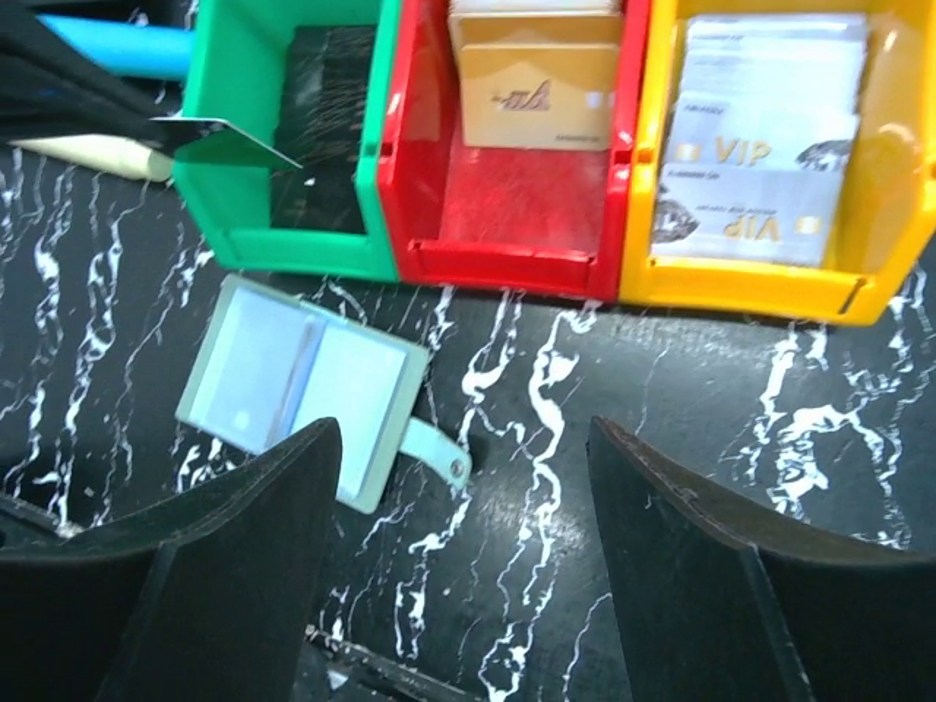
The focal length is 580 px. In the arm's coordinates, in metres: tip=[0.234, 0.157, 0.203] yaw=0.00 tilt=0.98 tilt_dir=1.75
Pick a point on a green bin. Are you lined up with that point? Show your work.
Green bin: pixel (244, 35)
Going straight down, the gripper lands at: (551, 420)
Offset right in the image ≈ -0.173 m
Offset up in the image ≈ 0.227 m
Image right, in the arm's axes = (cos(yaw), sin(yaw)) = (cos(0.00), sin(0.00)) = (1.000, 0.000)
Image up, in the arm's axes = (-sin(yaw), cos(yaw)) = (0.000, 1.000)
Move = offset right · image right + offset up · image up = -0.173 · (1.000, 0.000) + 0.227 · (0.000, 1.000) = (-0.173, 0.227) m
Target = tip + move = (0.234, 0.157) + (-0.173, 0.227) = (0.061, 0.384) m
Distance to move = √((-0.173)² + 0.227²) = 0.285 m
Lined up (within 0.02 m)? 0.285 ≥ 0.02, so no
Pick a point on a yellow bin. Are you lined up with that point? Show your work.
Yellow bin: pixel (885, 225)
Going straight down, the gripper lands at: (551, 420)
Offset right in the image ≈ 0.156 m
Offset up in the image ≈ 0.089 m
Image right, in the arm's axes = (cos(yaw), sin(yaw)) = (cos(0.00), sin(0.00)) = (1.000, 0.000)
Image up, in the arm's axes = (-sin(yaw), cos(yaw)) = (0.000, 1.000)
Move = offset right · image right + offset up · image up = 0.156 · (1.000, 0.000) + 0.089 · (0.000, 1.000) = (0.156, 0.089) m
Target = tip + move = (0.234, 0.157) + (0.156, 0.089) = (0.390, 0.246) m
Distance to move = √(0.156² + 0.089²) = 0.180 m
Lined up (within 0.02 m)? 0.180 ≥ 0.02, so no
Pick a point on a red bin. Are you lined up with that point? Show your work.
Red bin: pixel (478, 218)
Going straight down, the gripper lands at: (551, 420)
Offset right in the image ≈ -0.041 m
Offset up in the image ≈ 0.120 m
Image right, in the arm's axes = (cos(yaw), sin(yaw)) = (cos(0.00), sin(0.00)) = (1.000, 0.000)
Image up, in the arm's axes = (-sin(yaw), cos(yaw)) = (0.000, 1.000)
Move = offset right · image right + offset up · image up = -0.041 · (1.000, 0.000) + 0.120 · (0.000, 1.000) = (-0.041, 0.120) m
Target = tip + move = (0.234, 0.157) + (-0.041, 0.120) = (0.193, 0.277) m
Distance to move = √((-0.041)² + 0.120²) = 0.127 m
Lined up (within 0.02 m)? 0.127 ≥ 0.02, so no
